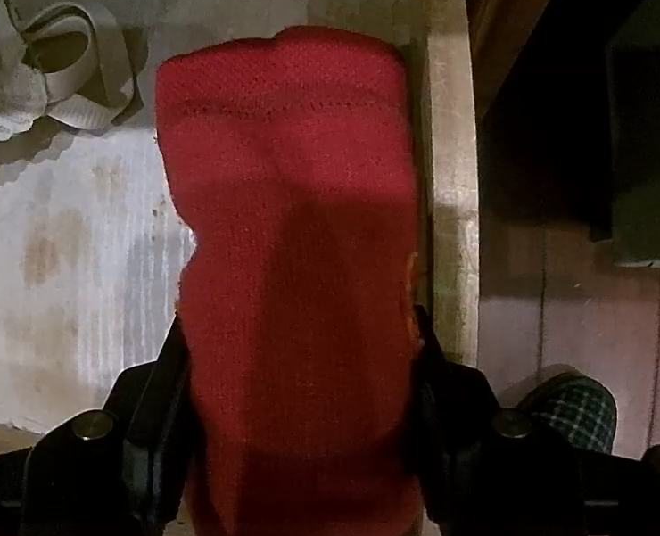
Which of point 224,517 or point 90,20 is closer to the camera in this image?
point 224,517

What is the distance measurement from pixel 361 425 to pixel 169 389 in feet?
0.11

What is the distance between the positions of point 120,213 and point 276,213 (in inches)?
4.46

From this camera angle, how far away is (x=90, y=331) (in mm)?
196

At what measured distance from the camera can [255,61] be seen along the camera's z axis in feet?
0.38

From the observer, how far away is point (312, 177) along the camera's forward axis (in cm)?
10.7

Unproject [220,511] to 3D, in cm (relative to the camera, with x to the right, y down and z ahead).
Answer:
(-1.9, 4.5, 9.3)

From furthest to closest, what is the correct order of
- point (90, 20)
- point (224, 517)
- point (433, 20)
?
point (90, 20)
point (433, 20)
point (224, 517)

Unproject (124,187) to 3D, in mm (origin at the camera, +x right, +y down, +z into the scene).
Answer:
(-77, -29, 194)

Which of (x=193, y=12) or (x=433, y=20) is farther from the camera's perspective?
(x=193, y=12)

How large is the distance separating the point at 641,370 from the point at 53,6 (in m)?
0.50

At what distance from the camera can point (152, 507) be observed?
0.246 ft

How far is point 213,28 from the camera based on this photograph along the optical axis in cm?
19.1

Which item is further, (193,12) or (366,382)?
(193,12)

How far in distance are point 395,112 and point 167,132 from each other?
0.169 ft

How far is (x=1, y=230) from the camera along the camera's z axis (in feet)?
0.66

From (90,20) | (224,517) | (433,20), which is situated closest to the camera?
(224,517)

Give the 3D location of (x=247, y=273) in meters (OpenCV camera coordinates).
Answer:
(-0.015, 0.001, 0.101)

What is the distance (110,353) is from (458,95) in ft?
0.51

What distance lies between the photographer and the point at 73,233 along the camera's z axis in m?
0.20

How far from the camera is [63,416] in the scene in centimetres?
19.7

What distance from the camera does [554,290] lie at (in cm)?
43.2

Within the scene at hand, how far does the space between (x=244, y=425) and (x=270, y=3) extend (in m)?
0.16
